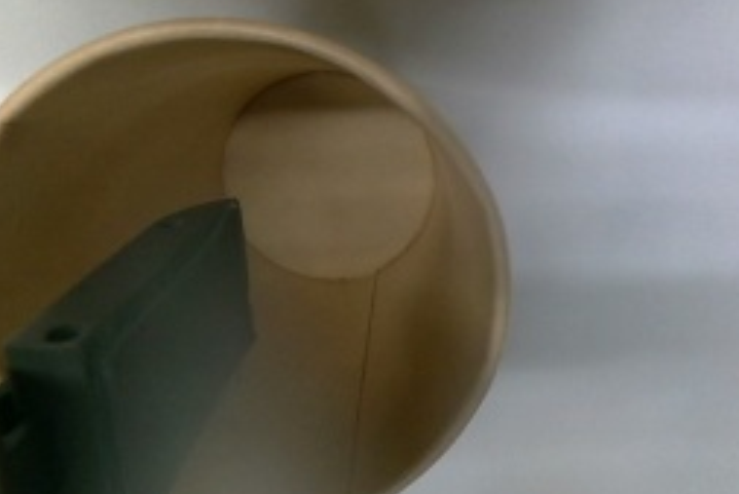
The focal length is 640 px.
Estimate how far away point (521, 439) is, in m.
0.184
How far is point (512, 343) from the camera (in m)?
0.177
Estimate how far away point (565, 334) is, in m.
0.176
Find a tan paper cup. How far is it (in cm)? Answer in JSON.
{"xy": [194, 112], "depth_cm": 12.9}
